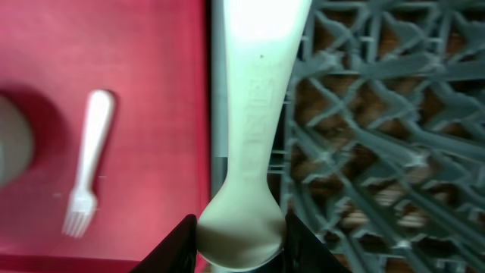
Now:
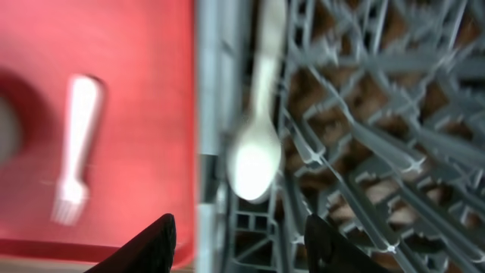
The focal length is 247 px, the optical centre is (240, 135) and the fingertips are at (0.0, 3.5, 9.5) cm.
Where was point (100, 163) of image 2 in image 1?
[109, 173]
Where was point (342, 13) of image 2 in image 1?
[339, 30]
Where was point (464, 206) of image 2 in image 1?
[472, 207]
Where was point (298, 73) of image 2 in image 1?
[301, 85]
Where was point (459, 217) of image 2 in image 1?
[468, 218]
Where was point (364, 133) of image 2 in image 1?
[367, 136]
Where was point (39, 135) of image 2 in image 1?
[54, 148]
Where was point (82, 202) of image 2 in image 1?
[92, 214]
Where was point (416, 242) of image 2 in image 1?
[428, 245]
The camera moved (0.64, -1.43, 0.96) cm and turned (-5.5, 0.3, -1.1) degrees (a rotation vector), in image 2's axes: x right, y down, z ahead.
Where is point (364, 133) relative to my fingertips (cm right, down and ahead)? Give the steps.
Match in image 1: (367, 136)
Lens distortion: small
With the camera's turn undone = (367, 136) rotated by (5.5, -0.3, 1.1) degrees = (366, 115)
Disparity in y = 115 - 133 = -18 px
Pixels from centre = 115 - 135 = -20 px
Depth = (focal length · move down - pixels from centre · move ahead) / disparity = (247 · (-1.43) - (-20) · 0.96) / (-18) = (-353.21 - (-19.2)) / (-18) = -334.01 / (-18) = 18.6 cm
Right of the camera = (x - centre x) · depth / focal length = (364 - 240) · 18.6 / 247 = 9.3 cm
Down from the camera = (y - centre y) · depth / focal length = (133 - 135) · 18.6 / 247 = -0.2 cm
From the fingertips = (right, down, depth) - fingertips = (9.3, -0.2, 18.6) - (0.0, 3.5, 9.5) = (9.3, -3.7, 9.1) cm
Would closing now pinch that exact spot? no
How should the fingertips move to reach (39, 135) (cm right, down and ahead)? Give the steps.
Match in image 1: (54, 148)
Lens distortion: small
With the camera's turn undone = (54, 148) rotated by (5.5, -0.3, 1.1) degrees = (52, 121)
Disparity in y = 121 - 135 = -14 px
Pixels from centre = 121 - 135 = -14 px
Depth = (focal length · move down - pixels from centre · move ahead) / disparity = (247 · (-1.43) - (-14) · 0.96) / (-14) = (-353.21 - (-13.44)) / (-14) = -339.77 / (-14) = 24.3 cm
Right of the camera ≈ -20.1 cm
Down from the camera ≈ 0.0 cm
From the fingertips = (right, down, depth) - fingertips = (-20.1, 0.0, 24.3) - (0.0, 3.5, 9.5) = (-20.1, -3.5, 14.8) cm
Would closing now pinch that exact spot? no
